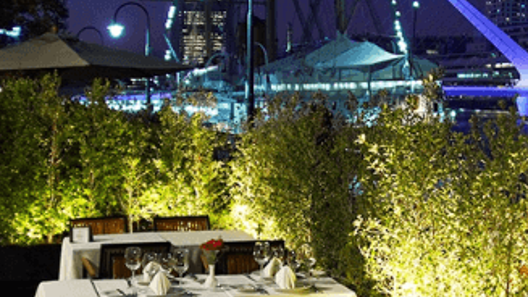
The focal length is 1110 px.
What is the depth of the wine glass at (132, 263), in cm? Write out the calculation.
Edges: (133, 245), (133, 286)
Actual size ~ 25.6 cm
Apparent size = 286 - 245 = 41 px
Depth = focal length * actual size / apparent size = 1110 * 25.6 / 41 = 693.1 cm
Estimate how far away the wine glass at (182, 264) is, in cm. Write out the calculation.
Edges: (180, 247), (182, 277)
Actual size ~ 19.2 cm
Apparent size = sqrt((182 - 180)**2 + (277 - 247)**2) = 30 px
Depth = focal length * actual size / apparent size = 1110 * 19.2 / 30 = 710.4 cm
